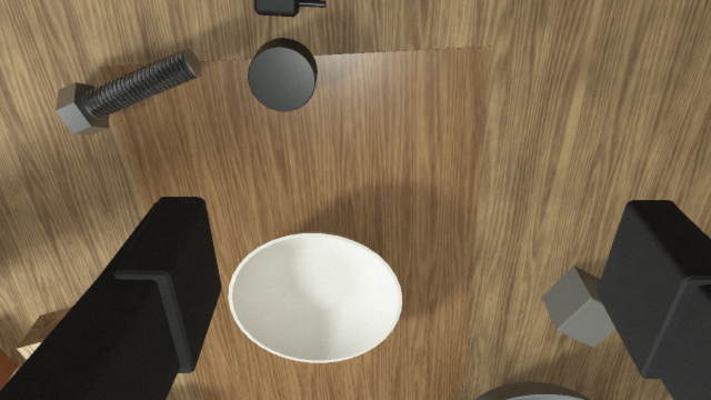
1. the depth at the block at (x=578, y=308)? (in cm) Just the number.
42.6
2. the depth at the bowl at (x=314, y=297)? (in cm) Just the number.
46.6
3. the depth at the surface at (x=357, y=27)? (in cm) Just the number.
34.6
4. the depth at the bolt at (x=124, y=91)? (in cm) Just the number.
34.4
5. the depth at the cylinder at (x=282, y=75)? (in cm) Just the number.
34.2
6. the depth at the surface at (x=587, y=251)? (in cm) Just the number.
44.5
